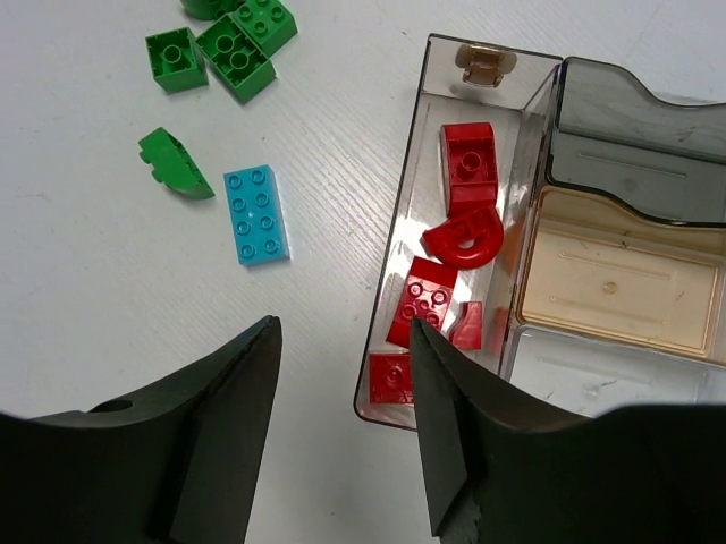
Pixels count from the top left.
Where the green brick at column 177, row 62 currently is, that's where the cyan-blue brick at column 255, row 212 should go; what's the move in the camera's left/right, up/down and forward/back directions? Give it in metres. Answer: 0.057 m to the left, 0.106 m up, 0.007 m forward
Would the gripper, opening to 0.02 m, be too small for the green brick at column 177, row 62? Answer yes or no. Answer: yes
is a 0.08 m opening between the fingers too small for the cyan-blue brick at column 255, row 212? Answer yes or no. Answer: no
